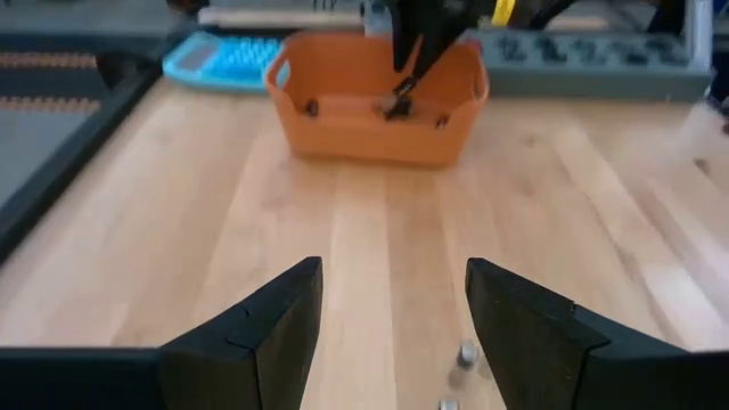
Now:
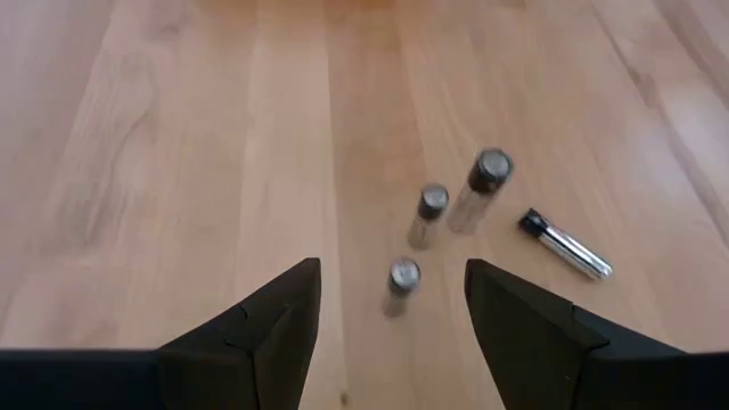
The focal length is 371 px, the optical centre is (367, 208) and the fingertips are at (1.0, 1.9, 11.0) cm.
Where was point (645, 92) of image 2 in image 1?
[627, 266]
